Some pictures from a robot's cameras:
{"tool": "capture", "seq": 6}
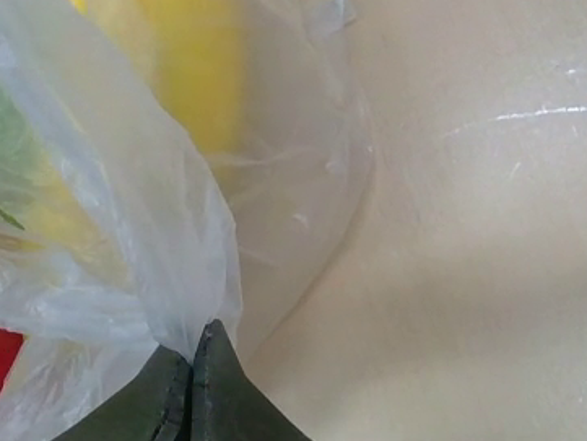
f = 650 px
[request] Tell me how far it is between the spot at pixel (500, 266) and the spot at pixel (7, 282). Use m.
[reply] Around 0.154m, point to point.
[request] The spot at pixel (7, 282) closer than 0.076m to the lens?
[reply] No
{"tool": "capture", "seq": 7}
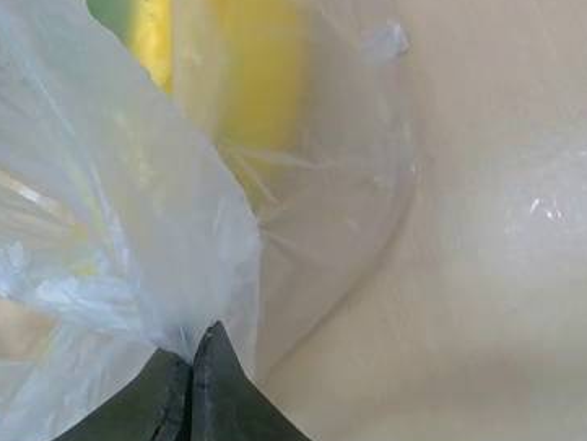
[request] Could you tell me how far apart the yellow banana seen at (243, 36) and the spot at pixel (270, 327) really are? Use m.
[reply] My estimate is 0.111m.
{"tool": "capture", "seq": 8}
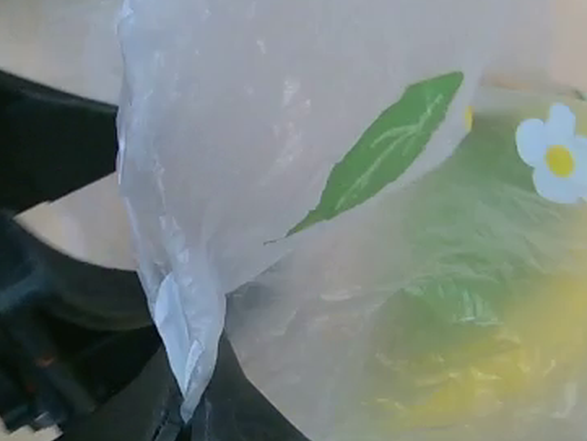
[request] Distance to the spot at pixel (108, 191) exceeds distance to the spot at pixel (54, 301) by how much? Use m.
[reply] My estimate is 0.215m.
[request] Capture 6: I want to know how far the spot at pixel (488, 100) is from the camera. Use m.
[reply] Around 0.212m.
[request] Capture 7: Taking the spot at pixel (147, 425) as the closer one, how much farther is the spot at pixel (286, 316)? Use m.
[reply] Approximately 0.154m.
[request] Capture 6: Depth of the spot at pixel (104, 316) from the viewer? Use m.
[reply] 0.183m from the camera.
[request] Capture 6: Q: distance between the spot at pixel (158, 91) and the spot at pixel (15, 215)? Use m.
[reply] That's roughly 0.058m.
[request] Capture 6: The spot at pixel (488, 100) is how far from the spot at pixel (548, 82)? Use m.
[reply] It's about 0.018m.
